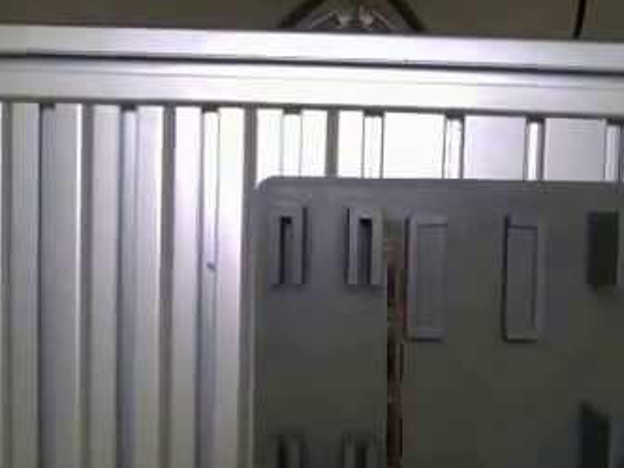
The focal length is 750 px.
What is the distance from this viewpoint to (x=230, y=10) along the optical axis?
3.790 feet

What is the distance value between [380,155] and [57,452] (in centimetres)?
21.7

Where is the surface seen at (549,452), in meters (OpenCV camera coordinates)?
(0.116, 0.106, 0.352)

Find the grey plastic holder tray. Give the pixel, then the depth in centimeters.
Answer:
(517,384), 35.2 centimeters

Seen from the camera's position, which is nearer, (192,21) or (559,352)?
(559,352)

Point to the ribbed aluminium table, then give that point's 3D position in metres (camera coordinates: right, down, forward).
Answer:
[66, 384], at (-0.121, 0.075, 0.366)

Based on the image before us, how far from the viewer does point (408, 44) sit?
1.179 feet

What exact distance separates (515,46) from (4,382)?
0.299 meters

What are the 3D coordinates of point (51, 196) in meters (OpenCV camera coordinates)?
(-0.127, -0.018, 0.367)

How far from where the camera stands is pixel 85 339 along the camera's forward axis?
0.367m

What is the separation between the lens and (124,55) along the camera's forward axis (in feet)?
1.188

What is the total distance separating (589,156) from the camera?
14.10 inches

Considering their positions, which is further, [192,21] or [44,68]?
[192,21]

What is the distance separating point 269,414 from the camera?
355 mm

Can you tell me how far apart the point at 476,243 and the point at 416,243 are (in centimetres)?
3.1

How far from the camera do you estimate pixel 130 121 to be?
1.204 ft

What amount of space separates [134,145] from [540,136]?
0.647 ft

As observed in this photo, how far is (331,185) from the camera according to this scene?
35.3 cm

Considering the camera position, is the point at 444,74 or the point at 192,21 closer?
the point at 444,74
